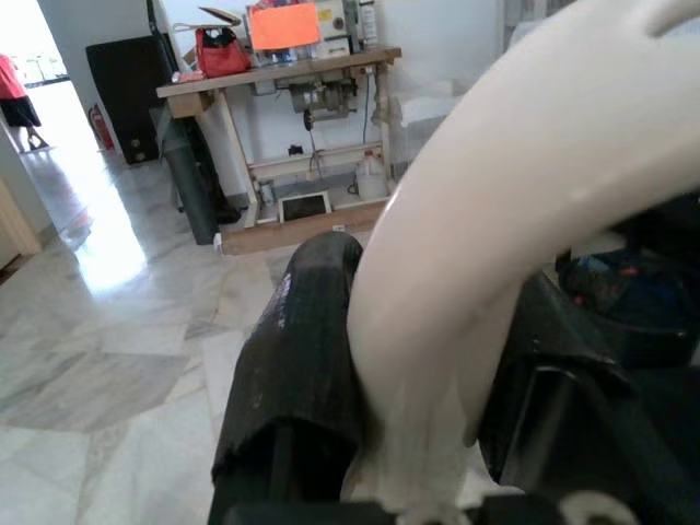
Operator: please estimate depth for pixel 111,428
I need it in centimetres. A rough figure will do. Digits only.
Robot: 116
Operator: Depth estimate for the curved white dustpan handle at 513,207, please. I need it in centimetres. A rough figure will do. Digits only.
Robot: 6
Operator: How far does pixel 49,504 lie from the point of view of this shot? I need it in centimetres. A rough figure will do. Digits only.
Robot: 99
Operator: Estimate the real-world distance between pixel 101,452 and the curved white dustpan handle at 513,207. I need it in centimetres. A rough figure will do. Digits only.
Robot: 132
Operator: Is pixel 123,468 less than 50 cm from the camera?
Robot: no
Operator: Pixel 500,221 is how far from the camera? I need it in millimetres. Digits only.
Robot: 63
